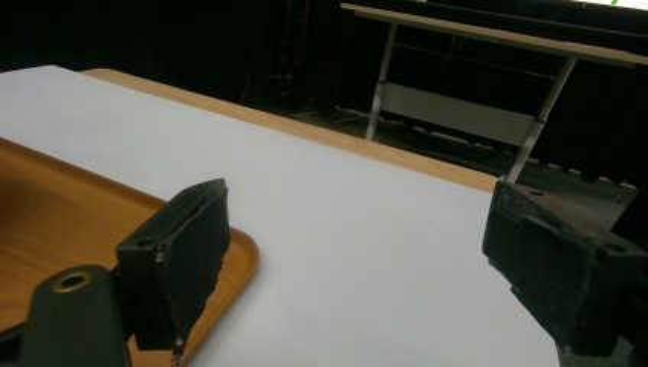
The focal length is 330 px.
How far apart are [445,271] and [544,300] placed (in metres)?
0.231

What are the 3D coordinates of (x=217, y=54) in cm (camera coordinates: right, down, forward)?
(-48.9, -59.7, 153.3)

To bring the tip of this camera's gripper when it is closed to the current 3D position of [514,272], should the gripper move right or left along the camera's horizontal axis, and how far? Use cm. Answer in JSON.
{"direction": "right", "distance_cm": 4.0}

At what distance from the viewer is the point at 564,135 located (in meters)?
1.923

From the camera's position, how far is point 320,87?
2.033 meters

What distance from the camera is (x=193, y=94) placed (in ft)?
2.047

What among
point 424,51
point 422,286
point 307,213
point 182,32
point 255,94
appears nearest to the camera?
point 422,286

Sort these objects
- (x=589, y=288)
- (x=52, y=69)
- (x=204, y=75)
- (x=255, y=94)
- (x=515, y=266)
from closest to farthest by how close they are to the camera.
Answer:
(x=589, y=288), (x=515, y=266), (x=52, y=69), (x=204, y=75), (x=255, y=94)

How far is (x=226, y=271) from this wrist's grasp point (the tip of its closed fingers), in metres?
0.178

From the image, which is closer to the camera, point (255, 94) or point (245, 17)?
point (245, 17)

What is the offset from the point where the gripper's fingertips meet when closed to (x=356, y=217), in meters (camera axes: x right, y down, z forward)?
(0.025, 0.029, 0.229)

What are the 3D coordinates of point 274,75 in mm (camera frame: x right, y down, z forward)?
(-276, -603, 1863)

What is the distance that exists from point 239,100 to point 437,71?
1127 mm

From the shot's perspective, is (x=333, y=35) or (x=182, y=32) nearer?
(x=182, y=32)

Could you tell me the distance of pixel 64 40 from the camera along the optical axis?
120.4 centimetres

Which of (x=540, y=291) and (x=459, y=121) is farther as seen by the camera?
(x=459, y=121)

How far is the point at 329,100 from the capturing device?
2.031 metres

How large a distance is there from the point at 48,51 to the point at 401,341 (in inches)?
60.03

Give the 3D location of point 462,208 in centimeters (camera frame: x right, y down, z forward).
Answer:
(15.9, 2.9, 38.0)

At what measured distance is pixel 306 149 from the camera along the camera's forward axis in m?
0.455

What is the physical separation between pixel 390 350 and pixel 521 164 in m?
1.600

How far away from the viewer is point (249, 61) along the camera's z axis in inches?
62.76

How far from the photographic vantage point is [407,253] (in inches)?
12.06

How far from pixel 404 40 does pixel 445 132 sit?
63.1 cm

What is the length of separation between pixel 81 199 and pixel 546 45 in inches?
49.25

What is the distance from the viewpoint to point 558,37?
111.5cm

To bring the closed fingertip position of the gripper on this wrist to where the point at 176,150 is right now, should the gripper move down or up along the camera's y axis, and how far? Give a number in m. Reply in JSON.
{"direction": "up", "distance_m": 0.046}
